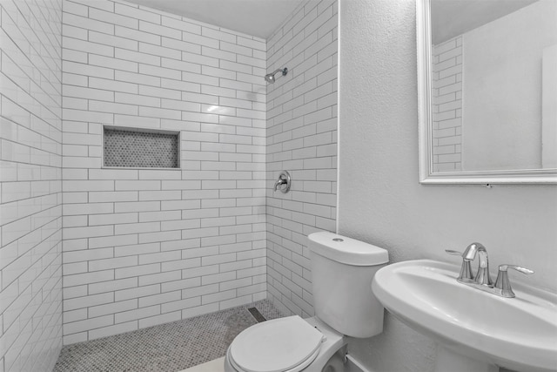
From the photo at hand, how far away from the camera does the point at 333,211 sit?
65.4 inches

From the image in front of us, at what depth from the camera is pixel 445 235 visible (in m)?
1.10

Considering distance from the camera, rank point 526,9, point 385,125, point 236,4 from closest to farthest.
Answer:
point 526,9 < point 385,125 < point 236,4

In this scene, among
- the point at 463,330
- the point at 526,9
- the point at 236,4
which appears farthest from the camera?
the point at 236,4

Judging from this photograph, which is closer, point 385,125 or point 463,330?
point 463,330

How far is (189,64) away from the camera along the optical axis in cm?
214

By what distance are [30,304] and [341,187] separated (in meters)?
1.61

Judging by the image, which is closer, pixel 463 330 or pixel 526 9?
pixel 463 330

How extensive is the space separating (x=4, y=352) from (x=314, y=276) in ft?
4.10

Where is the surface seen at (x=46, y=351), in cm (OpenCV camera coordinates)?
(-124, 88, 143)

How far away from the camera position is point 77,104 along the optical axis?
1.81 m

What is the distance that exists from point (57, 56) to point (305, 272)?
212cm

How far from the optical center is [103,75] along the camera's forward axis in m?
1.88

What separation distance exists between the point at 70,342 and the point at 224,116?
1.97m

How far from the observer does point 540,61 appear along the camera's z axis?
853 millimetres

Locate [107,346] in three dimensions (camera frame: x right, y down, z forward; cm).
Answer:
(-116, 109, 182)

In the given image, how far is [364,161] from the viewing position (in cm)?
146

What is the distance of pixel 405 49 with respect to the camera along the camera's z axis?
4.07 ft

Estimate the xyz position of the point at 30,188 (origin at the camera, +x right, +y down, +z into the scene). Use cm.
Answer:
(-110, 1, 119)

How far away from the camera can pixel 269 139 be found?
240 centimetres

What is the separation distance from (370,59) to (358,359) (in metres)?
1.65

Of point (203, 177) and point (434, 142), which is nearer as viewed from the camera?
point (434, 142)

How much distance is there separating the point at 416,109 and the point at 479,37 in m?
0.32
